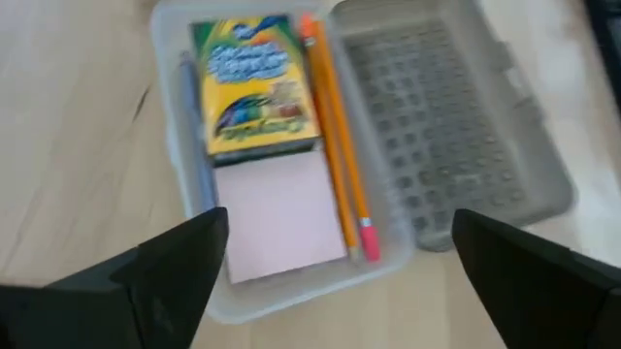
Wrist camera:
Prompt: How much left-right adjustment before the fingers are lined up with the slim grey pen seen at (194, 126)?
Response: 9.2cm to the left

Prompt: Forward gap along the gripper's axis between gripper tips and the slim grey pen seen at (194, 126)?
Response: roughly 11.6cm

